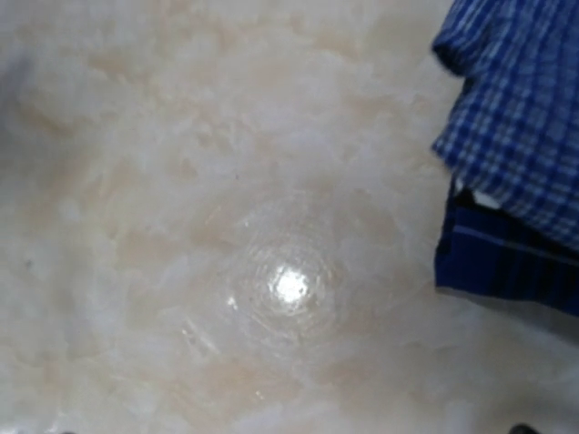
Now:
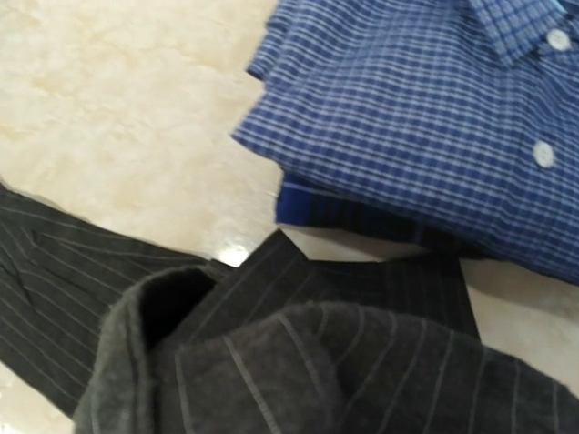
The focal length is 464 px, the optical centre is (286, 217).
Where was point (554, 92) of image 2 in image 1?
out of view
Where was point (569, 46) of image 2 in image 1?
out of view
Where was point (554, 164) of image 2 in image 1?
out of view
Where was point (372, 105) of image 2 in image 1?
out of view
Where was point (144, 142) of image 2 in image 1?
[240, 150]
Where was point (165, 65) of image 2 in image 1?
[272, 47]
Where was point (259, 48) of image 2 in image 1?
[454, 16]
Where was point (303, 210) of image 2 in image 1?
[486, 273]
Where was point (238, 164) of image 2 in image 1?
[380, 193]
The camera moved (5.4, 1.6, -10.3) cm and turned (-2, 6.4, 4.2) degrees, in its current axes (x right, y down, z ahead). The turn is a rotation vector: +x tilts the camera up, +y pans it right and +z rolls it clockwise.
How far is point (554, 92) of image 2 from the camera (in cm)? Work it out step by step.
Match in image 1: out of view, so can't triangulate
Depth ≈ 23.0 cm
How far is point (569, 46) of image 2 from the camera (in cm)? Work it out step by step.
Match in image 1: out of view, so can't triangulate
Depth ≈ 23.1 cm
